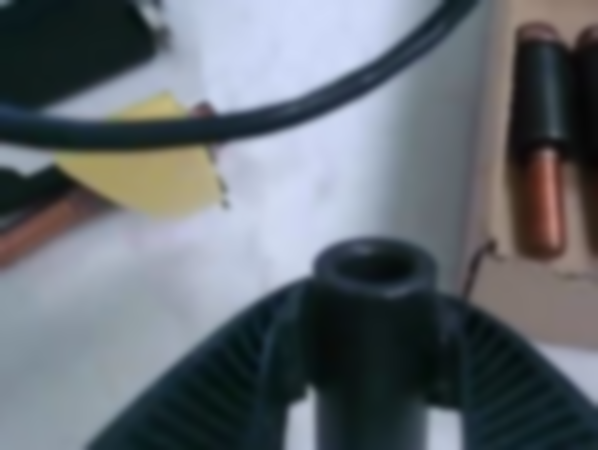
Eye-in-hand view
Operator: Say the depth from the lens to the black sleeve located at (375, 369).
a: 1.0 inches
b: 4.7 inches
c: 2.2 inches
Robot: b
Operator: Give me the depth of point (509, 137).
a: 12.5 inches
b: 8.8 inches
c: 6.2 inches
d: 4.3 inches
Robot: b
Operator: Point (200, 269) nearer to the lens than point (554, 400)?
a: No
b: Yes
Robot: a
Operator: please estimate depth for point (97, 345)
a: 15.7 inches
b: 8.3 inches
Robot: b
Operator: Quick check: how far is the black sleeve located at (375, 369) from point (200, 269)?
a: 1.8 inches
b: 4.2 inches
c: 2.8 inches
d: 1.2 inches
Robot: b
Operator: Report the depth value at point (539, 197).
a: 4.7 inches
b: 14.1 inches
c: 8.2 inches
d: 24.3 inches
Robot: c
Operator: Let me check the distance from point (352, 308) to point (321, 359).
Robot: 0.5 inches
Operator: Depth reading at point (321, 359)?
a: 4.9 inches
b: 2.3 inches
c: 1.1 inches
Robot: a
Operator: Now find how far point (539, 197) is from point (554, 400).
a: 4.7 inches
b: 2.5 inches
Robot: a
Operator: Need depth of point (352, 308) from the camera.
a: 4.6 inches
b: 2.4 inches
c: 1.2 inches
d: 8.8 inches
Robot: a
